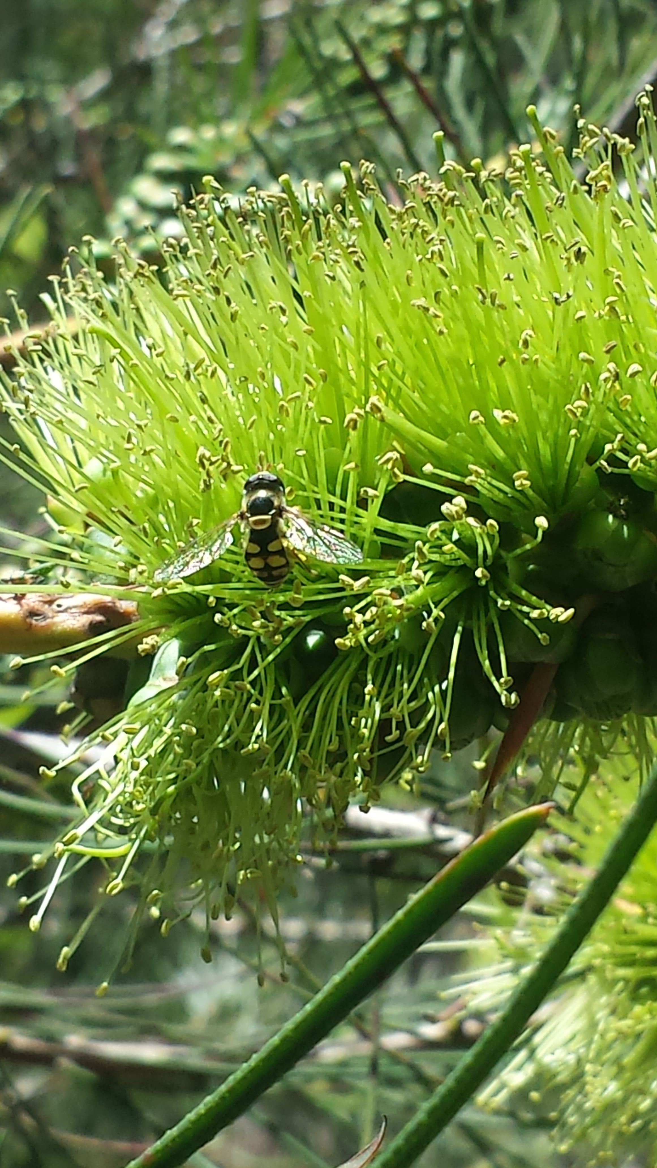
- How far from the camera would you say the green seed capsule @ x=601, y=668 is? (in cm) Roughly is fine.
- 11cm
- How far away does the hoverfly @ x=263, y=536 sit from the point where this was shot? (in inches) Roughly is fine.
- 4in
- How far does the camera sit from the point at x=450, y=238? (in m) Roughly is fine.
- 0.11m
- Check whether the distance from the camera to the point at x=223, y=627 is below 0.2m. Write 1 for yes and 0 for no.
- 1
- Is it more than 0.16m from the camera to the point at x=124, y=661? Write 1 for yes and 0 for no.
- 0
